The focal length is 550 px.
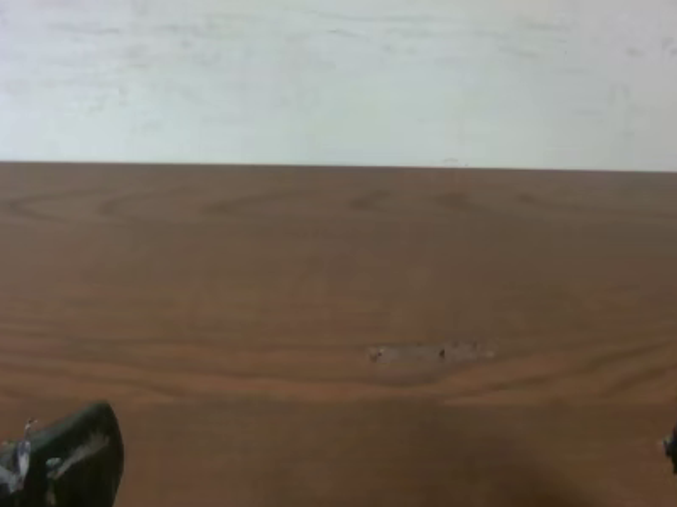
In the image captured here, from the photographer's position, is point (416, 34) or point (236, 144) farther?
point (236, 144)

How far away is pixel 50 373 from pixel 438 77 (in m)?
0.429

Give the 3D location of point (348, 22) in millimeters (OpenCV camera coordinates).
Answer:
(11, -224, 537)

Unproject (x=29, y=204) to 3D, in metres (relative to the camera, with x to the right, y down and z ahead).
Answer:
(-0.291, -0.047, 0.547)

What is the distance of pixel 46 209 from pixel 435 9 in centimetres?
41.4

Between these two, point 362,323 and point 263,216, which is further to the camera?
point 263,216

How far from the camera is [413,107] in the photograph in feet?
1.884

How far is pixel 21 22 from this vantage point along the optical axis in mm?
560

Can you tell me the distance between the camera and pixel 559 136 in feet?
1.897

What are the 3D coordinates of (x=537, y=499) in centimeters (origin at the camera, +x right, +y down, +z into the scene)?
(9.8, 12.1, 26.1)

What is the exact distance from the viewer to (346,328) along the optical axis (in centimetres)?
37.8

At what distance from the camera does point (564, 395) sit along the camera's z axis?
31.8 centimetres

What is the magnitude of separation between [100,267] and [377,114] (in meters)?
0.306

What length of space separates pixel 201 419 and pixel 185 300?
0.117 metres

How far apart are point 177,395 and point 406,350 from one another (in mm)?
143

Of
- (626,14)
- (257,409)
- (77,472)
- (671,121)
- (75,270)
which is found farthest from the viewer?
(671,121)

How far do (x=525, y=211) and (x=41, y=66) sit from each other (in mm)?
504

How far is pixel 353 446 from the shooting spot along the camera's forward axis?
0.294 metres

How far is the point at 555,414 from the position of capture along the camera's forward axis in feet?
1.001

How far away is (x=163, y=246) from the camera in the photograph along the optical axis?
18.78 inches

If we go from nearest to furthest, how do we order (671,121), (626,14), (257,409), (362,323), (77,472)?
1. (77,472)
2. (257,409)
3. (362,323)
4. (626,14)
5. (671,121)

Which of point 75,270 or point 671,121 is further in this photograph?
point 671,121

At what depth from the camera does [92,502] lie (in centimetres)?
8.8
